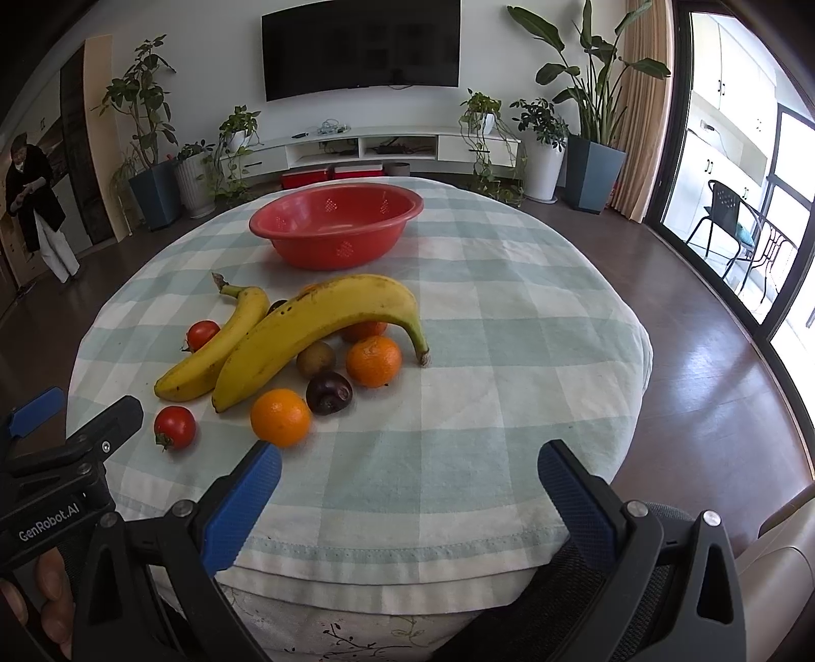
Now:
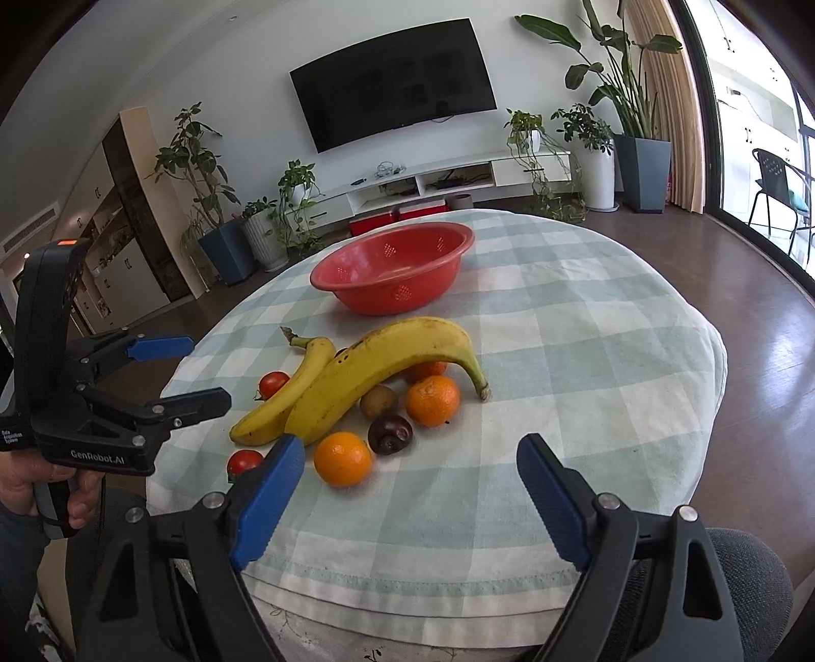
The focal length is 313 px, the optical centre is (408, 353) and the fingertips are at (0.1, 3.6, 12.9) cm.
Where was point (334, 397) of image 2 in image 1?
[274, 351]
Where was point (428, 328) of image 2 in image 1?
[377, 286]
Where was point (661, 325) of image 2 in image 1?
[597, 316]
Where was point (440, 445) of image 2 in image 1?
[379, 407]
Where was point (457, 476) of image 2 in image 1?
[398, 440]
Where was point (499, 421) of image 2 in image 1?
[438, 387]
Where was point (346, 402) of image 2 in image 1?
[285, 356]
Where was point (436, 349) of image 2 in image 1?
[383, 309]
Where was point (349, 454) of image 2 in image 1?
[289, 413]
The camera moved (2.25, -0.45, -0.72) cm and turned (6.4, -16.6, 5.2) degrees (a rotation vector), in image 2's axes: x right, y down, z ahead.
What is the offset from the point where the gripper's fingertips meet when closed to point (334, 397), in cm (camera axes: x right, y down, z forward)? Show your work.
Match in image 1: (274, 351)
Lens distortion: too large to triangulate
Depth by eye: about 20.7 cm
Right of the camera = (x - centre x) * depth / focal length = (334 - 408) * 20.7 / 313 = -4.9 cm
Down from the camera = (y - centre y) * depth / focal length = (397 - 353) * 20.7 / 313 = 2.9 cm
From the fingertips = (right, down, depth) - fingertips = (-4.9, 2.9, 20.7) - (0.1, 3.6, 12.9) = (-5.0, -0.7, 7.8) cm
Between the fingers? no
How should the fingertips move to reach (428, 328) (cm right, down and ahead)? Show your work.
Match in image 1: (377, 286)
Lens distortion: small
With the camera's turn undone = (377, 286) rotated by (-6.4, 16.6, -5.2) degrees = (464, 320)
Parallax in x = 464 - 428 = 36 px
Pixels from centre = 464 - 408 = 56 px
Depth = (focal length * move right - pixels from centre * move ahead) / parallax = (313 * 2.25 - 56 * (-0.72)) / 36 = (704.25 - (-40.32)) / 36 = 744.57 / 36 = 20.7 cm
Right of the camera = (x - centre x) * depth / focal length = (428 - 408) * 20.7 / 313 = 1.3 cm
Down from the camera = (y - centre y) * depth / focal length = (328 - 353) * 20.7 / 313 = -1.7 cm
From the fingertips = (right, down, depth) - fingertips = (1.3, -1.7, 20.7) - (0.1, 3.6, 12.9) = (1.2, -5.3, 7.8) cm
Between the fingers? no
